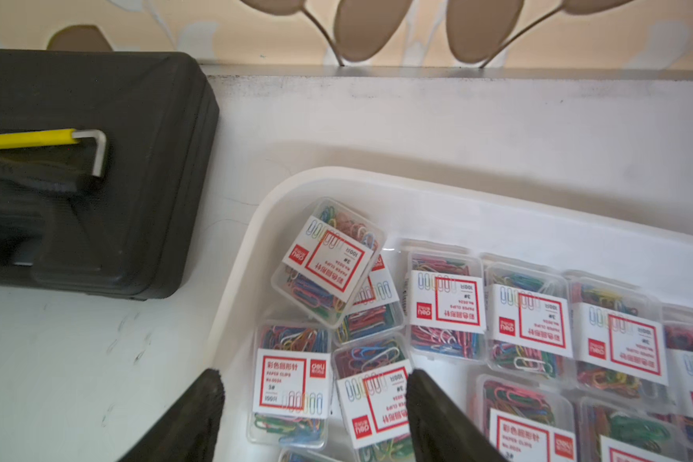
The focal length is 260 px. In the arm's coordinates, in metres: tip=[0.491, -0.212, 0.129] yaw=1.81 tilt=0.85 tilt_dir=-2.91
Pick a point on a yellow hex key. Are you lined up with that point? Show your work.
Yellow hex key: pixel (20, 139)
Where the gripper would land, going straight down: (314, 368)
Error right in the image ≈ -0.204 m
Error up in the image ≈ 0.138 m
Image right, in the arm's axes = (cos(yaw), sin(yaw)) = (cos(1.81), sin(1.81)) = (-0.237, 0.972)
Image up, in the arm's axes = (-sin(yaw), cos(yaw)) = (-0.972, -0.237)
Move = error right × image right + error up × image up = -0.204 × (-0.237, 0.972) + 0.138 × (-0.972, -0.237) = (-0.086, -0.231) m
New position = tip + move = (0.491, -0.212) + (-0.086, -0.231) = (0.405, -0.443) m
Distance to move = √((-0.086)² + (-0.231)²) = 0.246 m
Lined up (within 0.02 m)? 0.246 ≥ 0.02, so no
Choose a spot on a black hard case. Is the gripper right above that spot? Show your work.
Black hard case: pixel (151, 173)
Where the gripper would land, going straight down: (314, 368)
Error right in the image ≈ -0.112 m
Error up in the image ≈ 0.116 m
Image right, in the arm's axes = (cos(yaw), sin(yaw)) = (cos(1.81), sin(1.81)) = (-0.237, 0.972)
Image up, in the arm's axes = (-sin(yaw), cos(yaw)) = (-0.972, -0.237)
Move = error right × image right + error up × image up = -0.112 × (-0.237, 0.972) + 0.116 × (-0.972, -0.237) = (-0.086, -0.136) m
New position = tip + move = (0.491, -0.212) + (-0.086, -0.136) = (0.405, -0.348) m
Distance to move = √((-0.086)² + (-0.136)²) = 0.161 m
Lined up (within 0.02 m)? 0.161 ≥ 0.02, so no
